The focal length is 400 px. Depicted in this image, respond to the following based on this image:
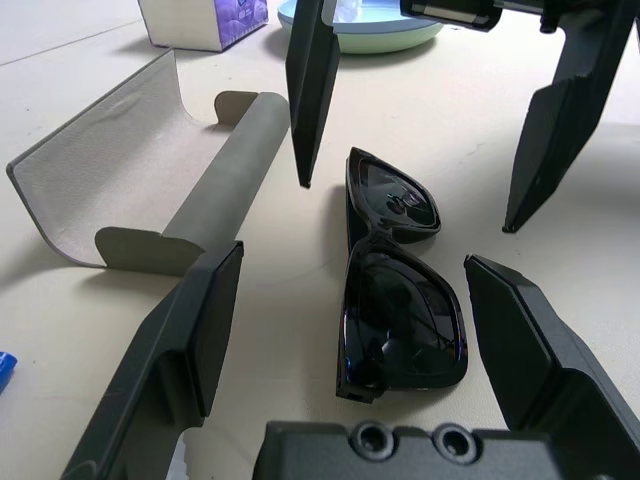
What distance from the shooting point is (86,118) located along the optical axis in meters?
0.199

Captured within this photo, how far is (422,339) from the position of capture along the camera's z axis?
0.143 meters

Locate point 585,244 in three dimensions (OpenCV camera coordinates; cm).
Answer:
(13.4, 0.3, 19.1)

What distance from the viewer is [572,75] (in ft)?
0.419

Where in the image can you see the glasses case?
(215, 184)

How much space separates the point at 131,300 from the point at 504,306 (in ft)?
0.505

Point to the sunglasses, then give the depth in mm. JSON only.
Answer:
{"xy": [395, 301], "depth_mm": 151}

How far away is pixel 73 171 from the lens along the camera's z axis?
19.5 centimetres

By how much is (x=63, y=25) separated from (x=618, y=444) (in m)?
0.717

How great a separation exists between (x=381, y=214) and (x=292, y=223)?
0.164 ft

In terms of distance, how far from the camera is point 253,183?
0.222 metres

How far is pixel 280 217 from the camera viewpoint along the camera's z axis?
8.54 inches

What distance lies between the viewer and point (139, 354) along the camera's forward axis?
0.075 m

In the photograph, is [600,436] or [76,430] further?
[76,430]

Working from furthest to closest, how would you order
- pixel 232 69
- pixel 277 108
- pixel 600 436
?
pixel 232 69 > pixel 277 108 > pixel 600 436

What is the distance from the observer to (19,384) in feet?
0.490

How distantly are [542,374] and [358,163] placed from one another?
6.05 inches

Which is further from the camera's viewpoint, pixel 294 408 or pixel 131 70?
pixel 131 70

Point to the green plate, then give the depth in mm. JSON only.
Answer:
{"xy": [385, 41], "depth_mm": 382}

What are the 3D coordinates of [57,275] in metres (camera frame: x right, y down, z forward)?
(-0.126, 0.018, 0.193)
